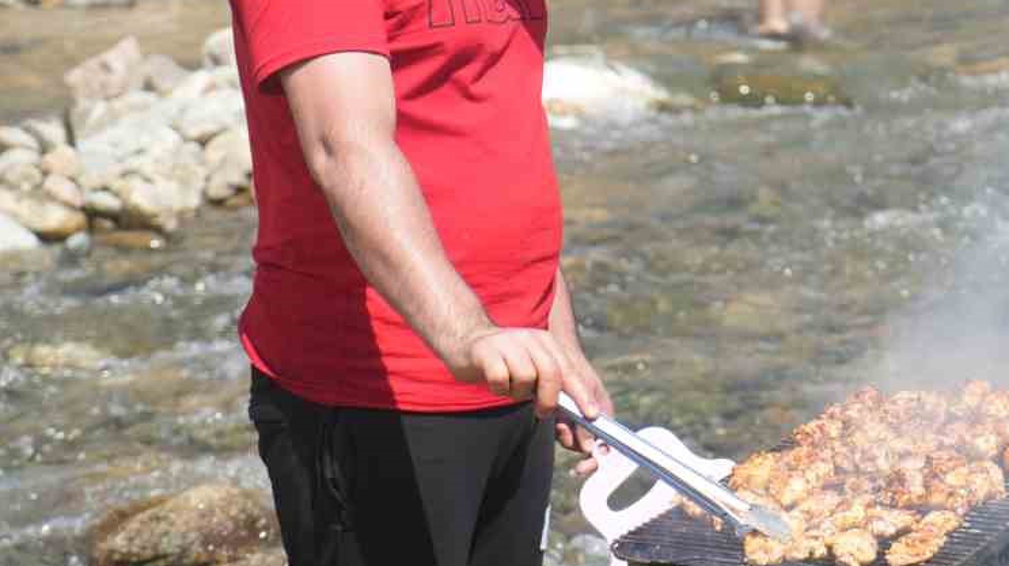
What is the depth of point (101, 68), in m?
9.266
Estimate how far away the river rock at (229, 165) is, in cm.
839.8
